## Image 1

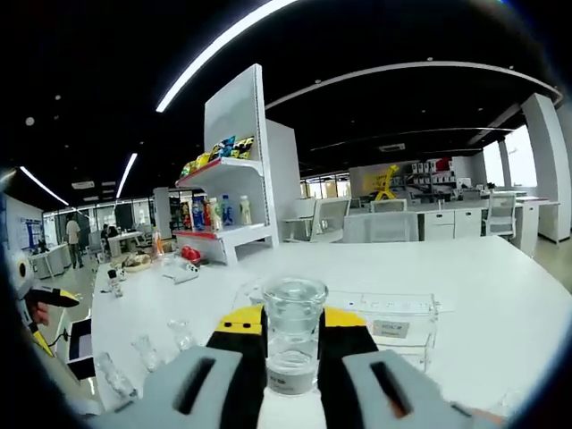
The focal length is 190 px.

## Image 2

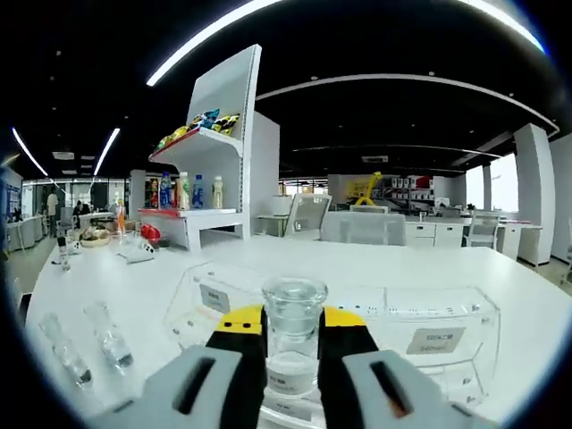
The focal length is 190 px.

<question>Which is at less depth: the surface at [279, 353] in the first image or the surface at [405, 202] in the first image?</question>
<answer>The surface at [279, 353] in the first image.</answer>
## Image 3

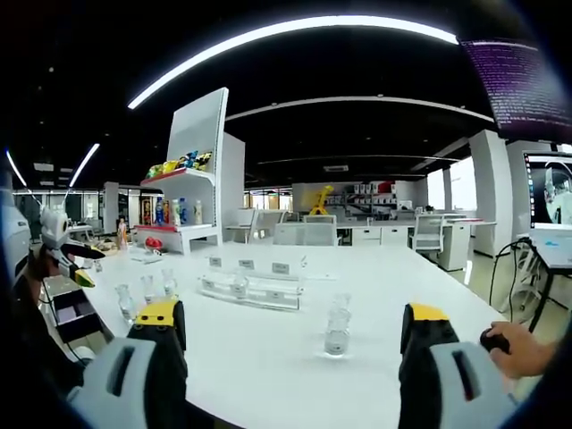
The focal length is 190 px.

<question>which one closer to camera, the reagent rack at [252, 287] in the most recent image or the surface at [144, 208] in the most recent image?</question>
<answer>The reagent rack at [252, 287] in the most recent image.</answer>
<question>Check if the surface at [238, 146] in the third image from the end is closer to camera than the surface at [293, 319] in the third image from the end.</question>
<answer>No.</answer>
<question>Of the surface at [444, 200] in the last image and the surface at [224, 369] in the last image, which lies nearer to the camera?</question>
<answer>The surface at [224, 369] in the last image.</answer>
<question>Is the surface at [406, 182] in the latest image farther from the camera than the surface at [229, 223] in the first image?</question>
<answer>Yes.</answer>
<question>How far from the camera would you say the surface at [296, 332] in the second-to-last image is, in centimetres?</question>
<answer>9.1 cm.</answer>
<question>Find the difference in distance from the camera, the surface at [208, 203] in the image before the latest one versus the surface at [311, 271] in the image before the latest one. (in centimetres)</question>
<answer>49.1 cm.</answer>
